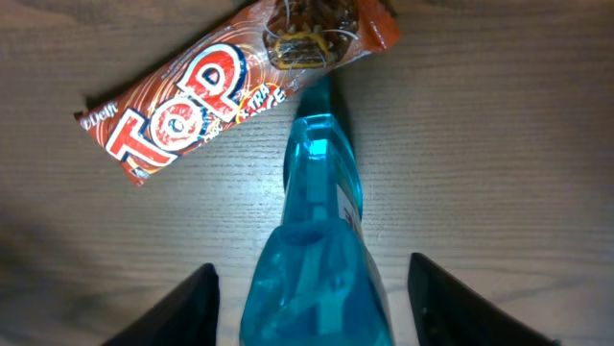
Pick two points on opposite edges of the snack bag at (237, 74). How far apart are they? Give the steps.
Actual size ≈ 4.3 cm
Edges: (213, 31), (258, 112)
Size in the image = √((258 - 213)² + (112 - 31)²) = 93 px
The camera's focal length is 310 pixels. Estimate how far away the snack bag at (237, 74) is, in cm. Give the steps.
Distance = focal length · actual size / size in the image = 310 · 4.3 / 93 = 14.3 cm
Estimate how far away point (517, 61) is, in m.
0.16
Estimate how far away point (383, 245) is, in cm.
21.7
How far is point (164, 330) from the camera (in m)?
0.06
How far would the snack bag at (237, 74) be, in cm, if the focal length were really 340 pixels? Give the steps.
Distance = focal length · actual size / size in the image = 340 · 4.3 / 93 = 15.7 cm
